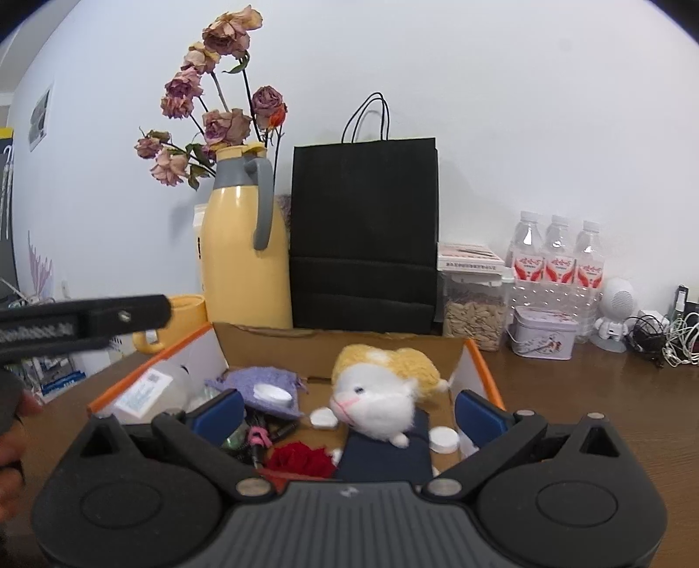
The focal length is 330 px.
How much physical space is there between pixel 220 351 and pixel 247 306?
8.1 centimetres

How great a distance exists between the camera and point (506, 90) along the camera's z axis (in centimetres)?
44.4

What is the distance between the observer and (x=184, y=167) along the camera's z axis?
1.589 ft

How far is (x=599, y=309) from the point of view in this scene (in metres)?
0.479

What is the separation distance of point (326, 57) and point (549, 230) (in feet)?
1.849

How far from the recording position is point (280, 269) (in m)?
0.469

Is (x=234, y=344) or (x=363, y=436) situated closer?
(x=363, y=436)

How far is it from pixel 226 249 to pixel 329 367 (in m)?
0.218

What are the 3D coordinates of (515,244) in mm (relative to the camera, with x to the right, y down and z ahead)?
(295, -127, 520)

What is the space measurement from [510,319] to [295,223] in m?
0.401

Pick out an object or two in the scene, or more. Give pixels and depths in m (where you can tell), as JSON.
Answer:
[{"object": "table", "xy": [589, 393], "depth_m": 0.342}, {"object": "plush toy", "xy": [380, 393], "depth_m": 0.225}, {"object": "yellow jug", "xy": [245, 261], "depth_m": 0.432}, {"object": "water bottles", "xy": [558, 258]}]

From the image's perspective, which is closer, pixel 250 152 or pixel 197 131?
pixel 250 152

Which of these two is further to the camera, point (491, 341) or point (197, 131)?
point (197, 131)

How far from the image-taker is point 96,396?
331 mm

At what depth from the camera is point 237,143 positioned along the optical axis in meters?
0.455

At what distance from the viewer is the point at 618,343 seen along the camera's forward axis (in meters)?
0.464

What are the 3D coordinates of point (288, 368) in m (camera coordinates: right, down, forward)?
(-0.080, 0.067, 0.404)

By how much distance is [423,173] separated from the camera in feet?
1.455
